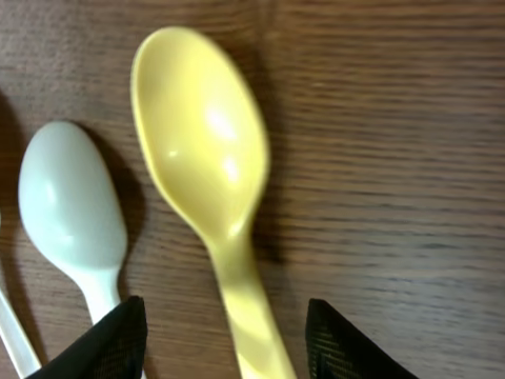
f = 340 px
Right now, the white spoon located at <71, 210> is 5.5 cm from the gripper tips.
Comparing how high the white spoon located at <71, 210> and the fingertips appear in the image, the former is higher.
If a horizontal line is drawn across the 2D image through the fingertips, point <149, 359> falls below it.
